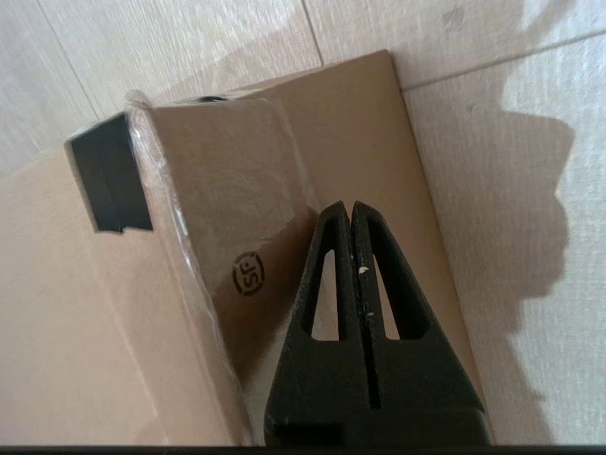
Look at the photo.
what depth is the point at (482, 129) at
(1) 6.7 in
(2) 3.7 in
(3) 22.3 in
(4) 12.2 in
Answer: 1
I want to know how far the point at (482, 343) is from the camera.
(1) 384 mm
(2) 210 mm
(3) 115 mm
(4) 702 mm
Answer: 2
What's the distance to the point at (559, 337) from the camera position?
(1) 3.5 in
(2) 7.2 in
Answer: 2
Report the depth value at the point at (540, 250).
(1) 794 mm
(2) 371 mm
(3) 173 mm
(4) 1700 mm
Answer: 3
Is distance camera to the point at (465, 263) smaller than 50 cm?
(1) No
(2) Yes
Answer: 2
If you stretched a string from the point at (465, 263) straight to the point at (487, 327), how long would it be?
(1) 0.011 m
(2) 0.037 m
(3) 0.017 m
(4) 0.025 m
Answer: 2
